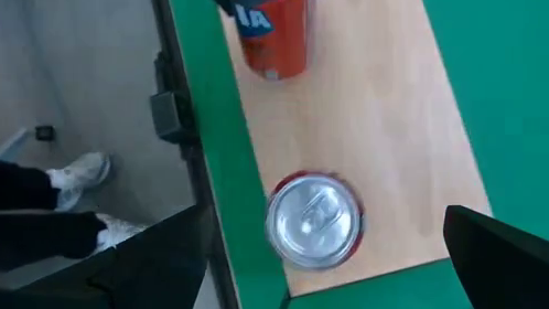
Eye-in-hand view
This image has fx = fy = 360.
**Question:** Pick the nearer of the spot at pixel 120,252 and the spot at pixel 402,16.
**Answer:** Looks like the spot at pixel 120,252.

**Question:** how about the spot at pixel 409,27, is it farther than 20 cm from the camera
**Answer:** Yep.

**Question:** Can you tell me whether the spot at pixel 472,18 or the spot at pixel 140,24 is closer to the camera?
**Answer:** That's the spot at pixel 472,18.

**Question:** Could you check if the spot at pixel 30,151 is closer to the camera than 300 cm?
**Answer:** Yep.

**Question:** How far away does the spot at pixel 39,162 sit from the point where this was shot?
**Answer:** That's 130.8 cm.

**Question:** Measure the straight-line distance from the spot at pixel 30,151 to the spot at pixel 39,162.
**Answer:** Best guess: 5.7 cm.

